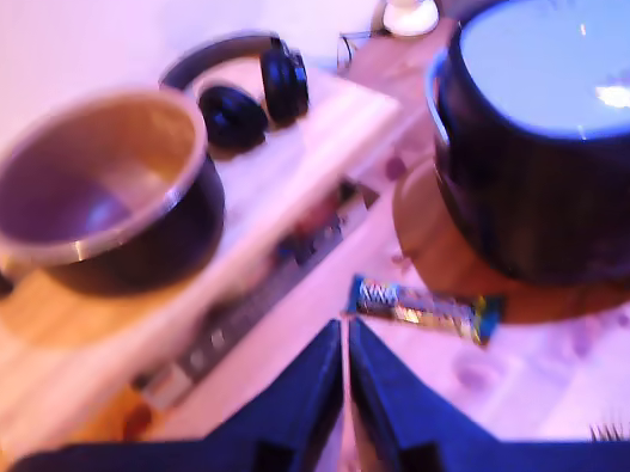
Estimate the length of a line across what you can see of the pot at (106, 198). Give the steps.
True size ≈ 16.1 cm
Edge pixels: (72, 106), (124, 290)
Apparent size = √((124 − 72)² + (290 − 106)²) = 191 px
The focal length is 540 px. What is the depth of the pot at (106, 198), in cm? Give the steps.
Depth = focal length × true size ÷ apparent size = 540 × 16.1 ÷ 191 = 45.5 cm
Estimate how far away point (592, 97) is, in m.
0.392
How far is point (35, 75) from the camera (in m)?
0.516
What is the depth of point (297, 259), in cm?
56.3
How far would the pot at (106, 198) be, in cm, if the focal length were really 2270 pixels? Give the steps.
Depth = focal length × true size ÷ apparent size = 2270 × 16.1 ÷ 191 = 191.3 cm
